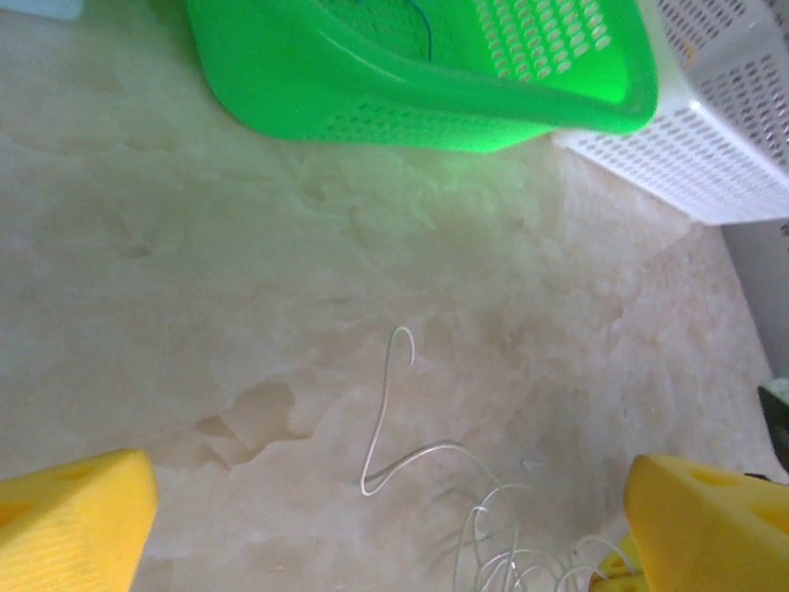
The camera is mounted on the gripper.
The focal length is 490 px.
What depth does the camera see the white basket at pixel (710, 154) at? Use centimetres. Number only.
33.9
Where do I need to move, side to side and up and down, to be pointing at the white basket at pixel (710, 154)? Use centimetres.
right by 22.6, then up by 1.5
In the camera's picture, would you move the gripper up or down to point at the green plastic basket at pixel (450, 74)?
up
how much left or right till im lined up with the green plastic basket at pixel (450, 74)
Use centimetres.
right by 1.9
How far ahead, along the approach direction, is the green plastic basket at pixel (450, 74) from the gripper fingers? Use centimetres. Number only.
10.3
